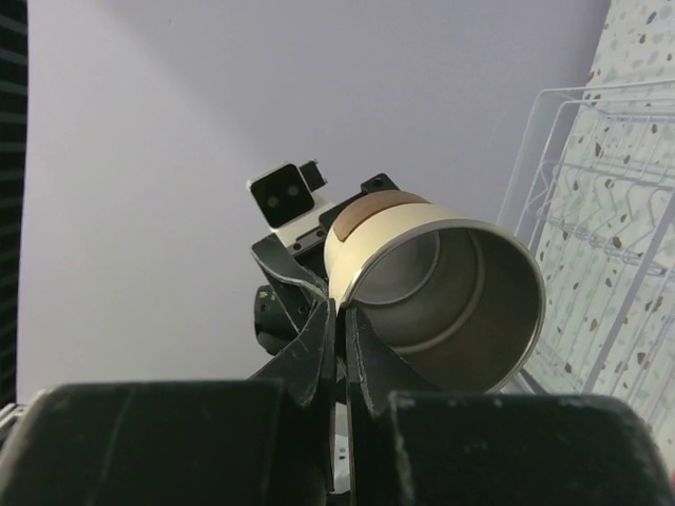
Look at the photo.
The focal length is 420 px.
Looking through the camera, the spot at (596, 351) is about 56.1 centimeters away.
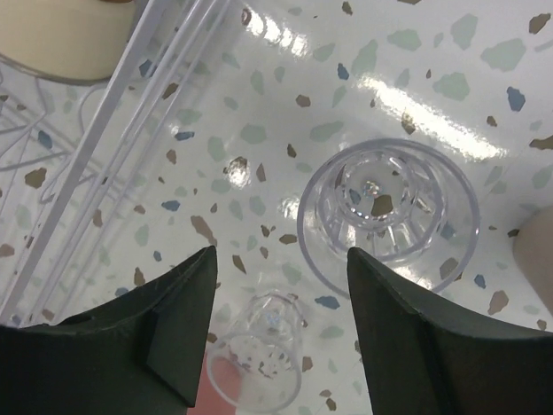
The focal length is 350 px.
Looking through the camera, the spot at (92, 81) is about 19.5 centimeters away.
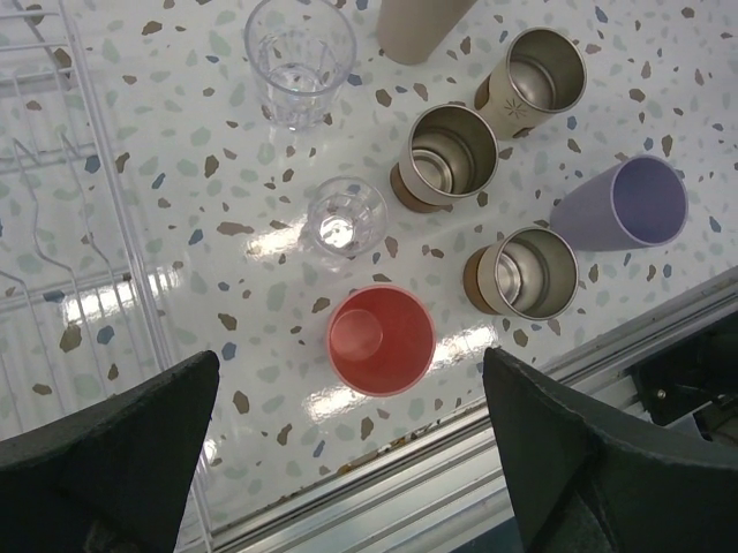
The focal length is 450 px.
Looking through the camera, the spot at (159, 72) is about 39.5 centimeters away.
